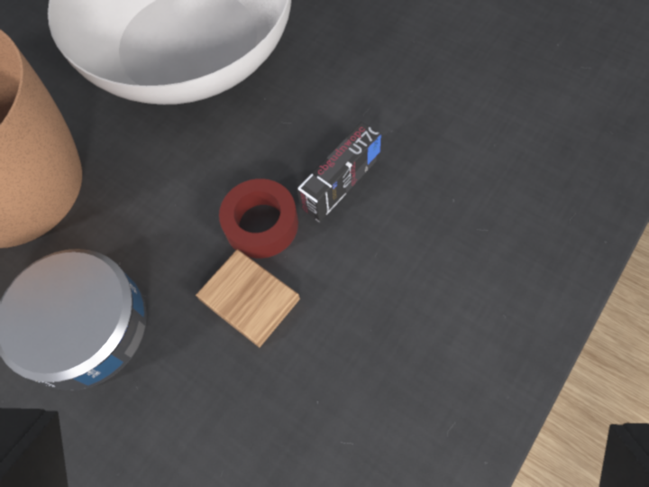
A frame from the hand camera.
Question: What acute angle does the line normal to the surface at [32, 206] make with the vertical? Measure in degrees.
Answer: 82

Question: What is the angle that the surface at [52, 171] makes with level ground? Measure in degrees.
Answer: 84

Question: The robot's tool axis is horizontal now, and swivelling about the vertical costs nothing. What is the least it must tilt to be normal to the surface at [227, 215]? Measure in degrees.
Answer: 90

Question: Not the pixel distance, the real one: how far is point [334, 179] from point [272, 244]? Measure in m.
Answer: 0.060

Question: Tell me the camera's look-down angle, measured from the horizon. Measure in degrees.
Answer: 65

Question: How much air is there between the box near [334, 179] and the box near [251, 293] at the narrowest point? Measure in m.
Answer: 0.052

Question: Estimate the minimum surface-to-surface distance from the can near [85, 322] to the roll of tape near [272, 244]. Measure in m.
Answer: 0.067

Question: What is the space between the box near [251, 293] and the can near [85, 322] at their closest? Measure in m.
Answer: 0.035

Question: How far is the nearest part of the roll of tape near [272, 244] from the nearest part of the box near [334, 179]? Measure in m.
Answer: 0.004

